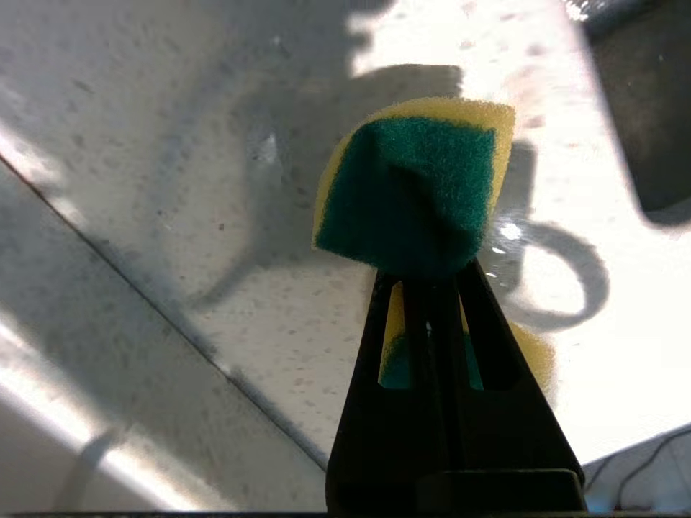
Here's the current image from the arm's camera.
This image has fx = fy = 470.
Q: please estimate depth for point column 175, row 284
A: 0.156m
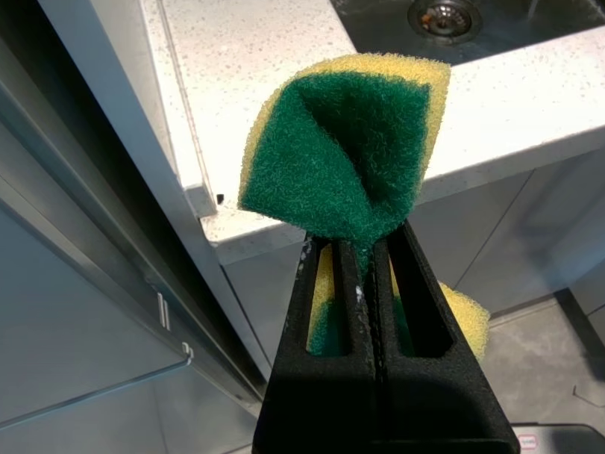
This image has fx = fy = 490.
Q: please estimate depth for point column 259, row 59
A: 0.421m
